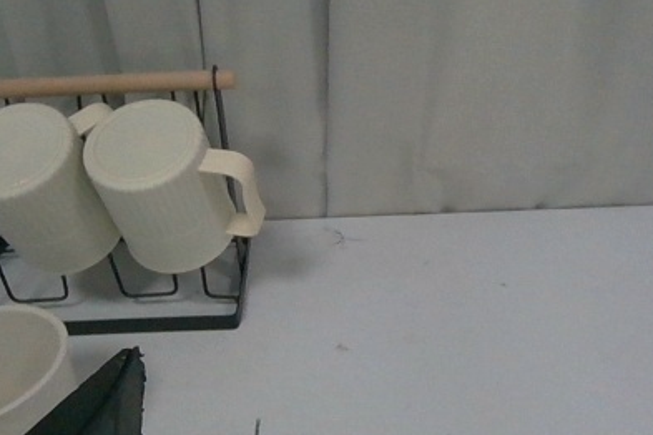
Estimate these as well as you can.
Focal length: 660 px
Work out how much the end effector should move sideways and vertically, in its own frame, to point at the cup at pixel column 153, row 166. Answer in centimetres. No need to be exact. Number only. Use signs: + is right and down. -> -12, 11
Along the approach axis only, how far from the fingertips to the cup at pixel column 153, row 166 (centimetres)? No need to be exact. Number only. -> 27
